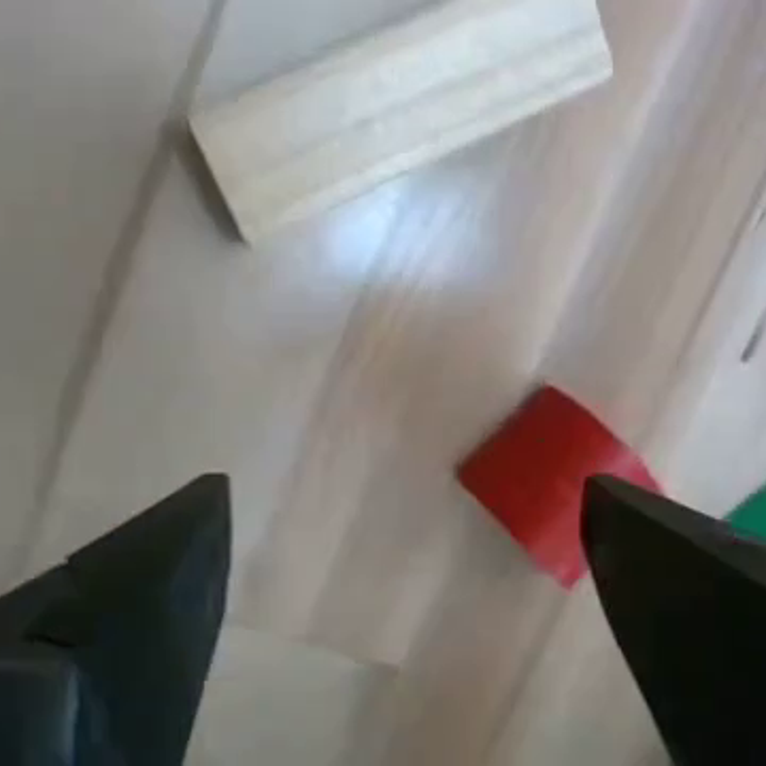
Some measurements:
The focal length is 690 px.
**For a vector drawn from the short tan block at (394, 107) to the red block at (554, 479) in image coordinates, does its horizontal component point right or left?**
Right

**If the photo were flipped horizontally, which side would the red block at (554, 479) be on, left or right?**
Left

